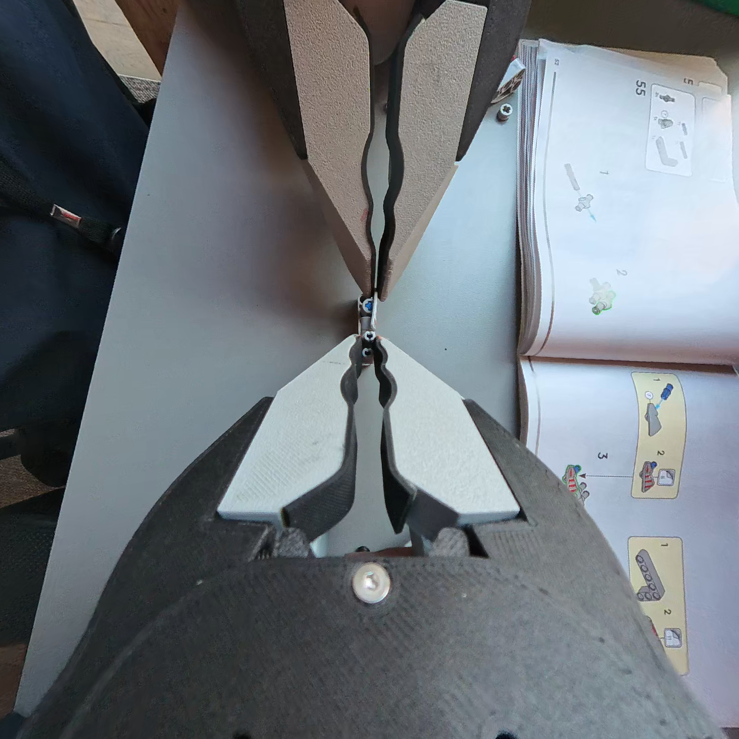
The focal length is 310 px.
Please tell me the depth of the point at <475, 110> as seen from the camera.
~0.110 m.
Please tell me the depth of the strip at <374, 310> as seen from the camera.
~0.148 m.
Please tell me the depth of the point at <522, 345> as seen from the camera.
~0.172 m.
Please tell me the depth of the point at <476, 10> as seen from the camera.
~0.096 m.
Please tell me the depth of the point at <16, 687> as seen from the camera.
~0.799 m.
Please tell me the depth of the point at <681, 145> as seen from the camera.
~0.187 m.
